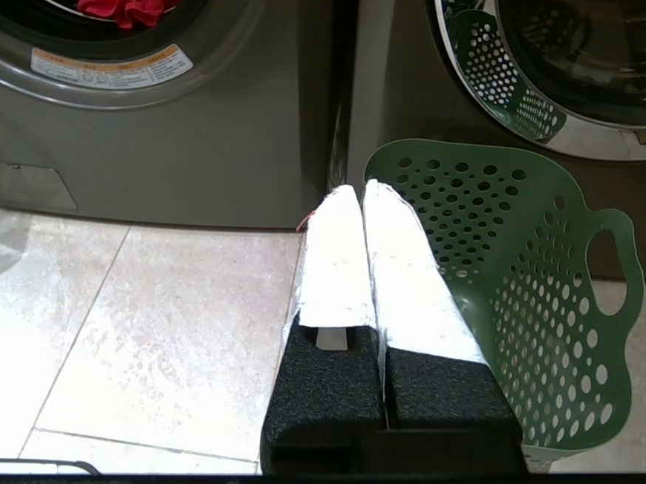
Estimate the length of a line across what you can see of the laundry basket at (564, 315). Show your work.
Physical size ≈ 35.8 cm
Edges: (467, 145), (625, 420)
Apparent size = sqrt((625 - 467)^2 + (420 - 145)^2) = 317 px
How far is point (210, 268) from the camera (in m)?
0.88
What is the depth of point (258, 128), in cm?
72.8
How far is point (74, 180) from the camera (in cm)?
83.8
